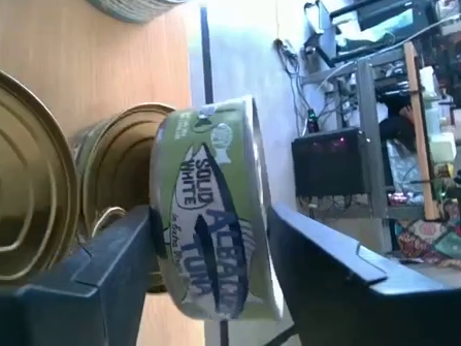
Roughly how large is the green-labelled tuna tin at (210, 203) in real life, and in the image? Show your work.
True size ≈ 6.8 cm
Edge pixels: (197, 110), (226, 319)
Size in pixels = √((226 - 197)² + (319 - 110)²) = 211 px
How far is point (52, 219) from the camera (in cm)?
11.9
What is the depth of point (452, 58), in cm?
271.5
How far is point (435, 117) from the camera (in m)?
2.563
